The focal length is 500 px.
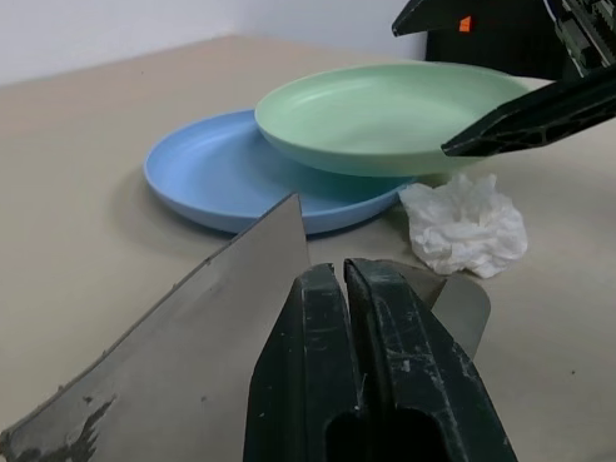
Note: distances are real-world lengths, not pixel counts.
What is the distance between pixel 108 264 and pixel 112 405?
0.139 metres

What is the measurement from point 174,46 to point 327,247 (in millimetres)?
581

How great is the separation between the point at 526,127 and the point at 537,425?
115mm

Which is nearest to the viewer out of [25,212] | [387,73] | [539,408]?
[539,408]

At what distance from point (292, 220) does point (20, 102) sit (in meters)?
0.453

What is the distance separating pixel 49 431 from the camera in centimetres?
11.4

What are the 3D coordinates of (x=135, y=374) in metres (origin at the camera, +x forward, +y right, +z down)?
(0.140, -0.049, 0.041)

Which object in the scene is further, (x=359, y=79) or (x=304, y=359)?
(x=359, y=79)

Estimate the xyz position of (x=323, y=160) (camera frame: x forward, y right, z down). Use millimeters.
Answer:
(292, 9, -41)

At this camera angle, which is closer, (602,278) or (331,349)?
(331,349)

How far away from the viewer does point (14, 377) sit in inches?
7.57

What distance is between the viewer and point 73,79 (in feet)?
1.931

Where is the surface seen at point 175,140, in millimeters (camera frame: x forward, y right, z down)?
(351, -95, -65)

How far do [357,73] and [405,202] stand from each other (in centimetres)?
18.8

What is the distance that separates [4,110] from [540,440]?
54.2 cm

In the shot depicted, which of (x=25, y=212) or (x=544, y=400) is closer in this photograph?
(x=544, y=400)

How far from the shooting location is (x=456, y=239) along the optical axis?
9.30 inches

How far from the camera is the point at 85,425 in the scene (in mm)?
125

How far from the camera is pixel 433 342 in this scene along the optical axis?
0.233 ft

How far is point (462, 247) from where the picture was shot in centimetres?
23.4

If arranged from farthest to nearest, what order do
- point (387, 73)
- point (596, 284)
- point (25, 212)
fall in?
point (387, 73) → point (25, 212) → point (596, 284)

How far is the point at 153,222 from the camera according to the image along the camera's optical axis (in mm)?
295

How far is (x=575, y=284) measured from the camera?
0.799 ft
